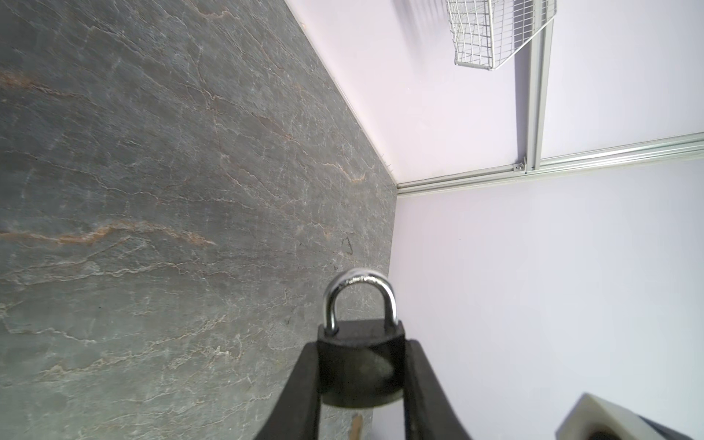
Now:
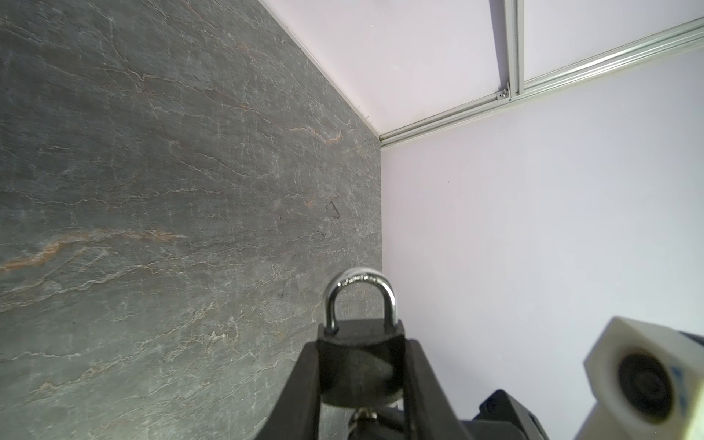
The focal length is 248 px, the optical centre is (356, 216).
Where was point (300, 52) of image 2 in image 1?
[342, 99]
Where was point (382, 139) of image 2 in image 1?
[399, 187]
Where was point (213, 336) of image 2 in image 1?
[218, 350]
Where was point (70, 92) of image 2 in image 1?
[155, 99]
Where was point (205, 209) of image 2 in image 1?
[238, 221]
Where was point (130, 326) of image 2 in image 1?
[147, 322]
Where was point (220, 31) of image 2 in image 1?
[282, 71]
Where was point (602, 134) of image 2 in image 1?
[614, 220]
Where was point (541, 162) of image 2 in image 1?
[553, 236]
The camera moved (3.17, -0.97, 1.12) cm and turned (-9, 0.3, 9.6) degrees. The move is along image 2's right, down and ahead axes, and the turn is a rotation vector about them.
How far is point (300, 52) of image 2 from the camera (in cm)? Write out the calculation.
Match in image 1: (342, 99)
Lens distortion: small, but non-square pixels can throw off triangulation
Depth ≈ 51.4 cm
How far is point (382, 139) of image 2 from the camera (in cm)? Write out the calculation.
Match in image 1: (399, 187)
Lens distortion: small
With the camera's turn undone = (399, 187) rotated by (9, -0.3, -9.6) degrees = (390, 140)
Parallax in x = 390 - 382 = 8 px, too small to triangulate
Depth ≈ 84.5 cm
